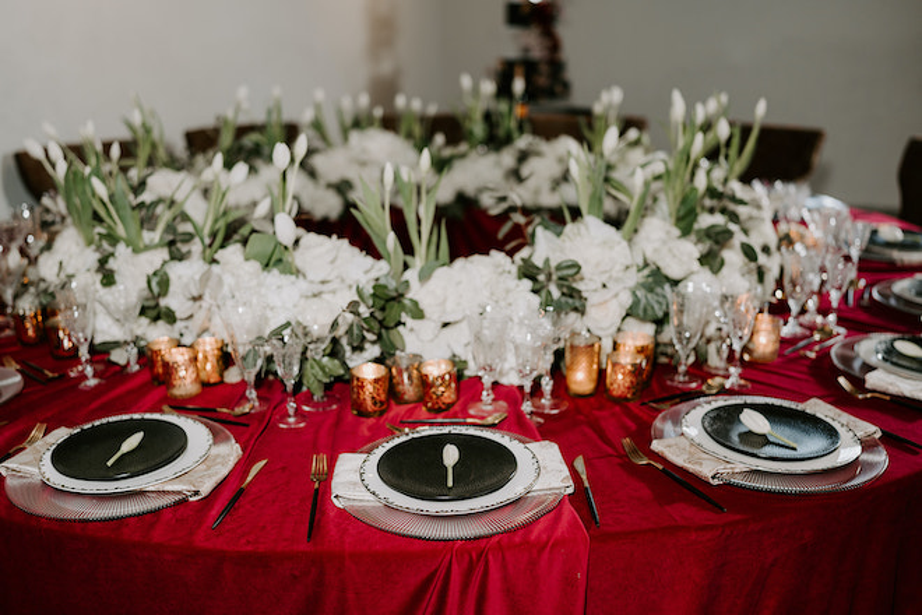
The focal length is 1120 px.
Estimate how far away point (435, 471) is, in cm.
173.4
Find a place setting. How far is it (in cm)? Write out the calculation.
Pixel: (771, 443)
Endpoints: (651, 432), (886, 457)
Size in pixels = √((886 - 651)² + (457 - 432)²) = 236 px
True size ≈ 38.8 cm
Depth = focal length · true size / size in pixels = 1120 · 38.8 / 236 = 184.1 cm
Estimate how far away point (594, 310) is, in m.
2.17
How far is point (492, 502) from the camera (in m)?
1.66
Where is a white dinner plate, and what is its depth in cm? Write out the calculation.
Pixel: (457, 505)
Endpoints: (361, 480), (539, 471)
Size in pixels = √((539 - 361)² + (480 - 471)²) = 178 px
True size ≈ 27.4 cm
Depth = focal length · true size / size in pixels = 1120 · 27.4 / 178 = 172.4 cm
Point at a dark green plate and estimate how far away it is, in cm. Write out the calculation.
Pixel: (432, 473)
Endpoints: (377, 468), (516, 466)
Size in pixels = √((516 - 377)² + (468 - 466)²) = 139 px
True size ≈ 21.6 cm
Depth = focal length · true size / size in pixels = 1120 · 21.6 / 139 = 174.0 cm
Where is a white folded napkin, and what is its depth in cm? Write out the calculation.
Pixel: (358, 489)
Endpoints: (330, 484), (567, 470)
Size in pixels = √((567 - 330)² + (484 - 470)²) = 237 px
True size ≈ 37.4 cm
Depth = focal length · true size / size in pixels = 1120 · 37.4 / 237 = 176.7 cm
